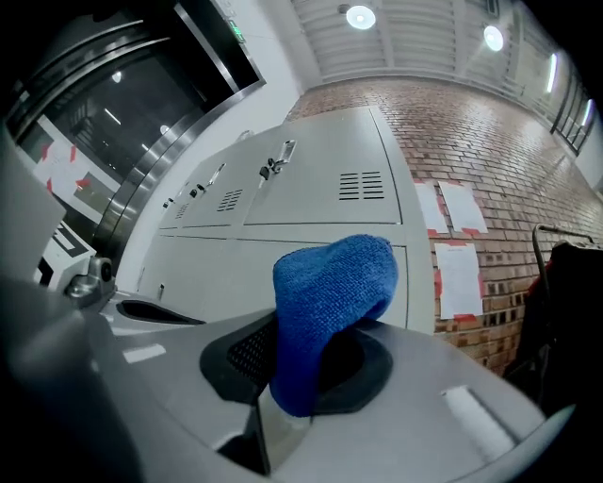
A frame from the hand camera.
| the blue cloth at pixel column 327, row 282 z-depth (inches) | 2.9 |
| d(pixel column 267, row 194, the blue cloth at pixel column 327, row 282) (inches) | 9.5 |
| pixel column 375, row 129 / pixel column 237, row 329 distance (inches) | 16.1 |
